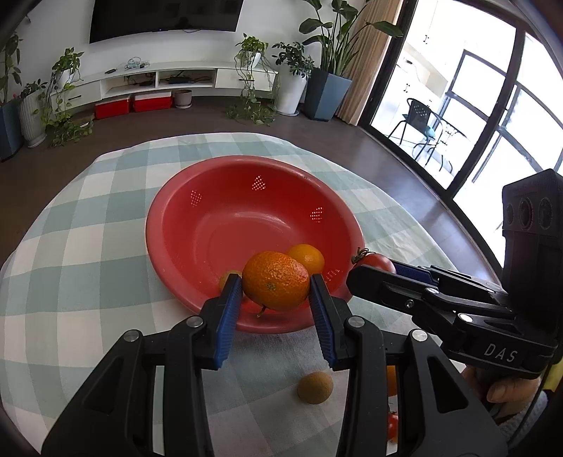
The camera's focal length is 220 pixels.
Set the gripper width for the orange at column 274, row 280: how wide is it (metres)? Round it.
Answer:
It's about 0.04 metres across.
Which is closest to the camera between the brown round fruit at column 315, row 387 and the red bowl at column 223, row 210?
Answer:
The brown round fruit is nearer.
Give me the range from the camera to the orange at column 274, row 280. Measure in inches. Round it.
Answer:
Depth: 4 inches.
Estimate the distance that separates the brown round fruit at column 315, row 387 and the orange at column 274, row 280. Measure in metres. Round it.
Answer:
That's roughly 0.10 metres.
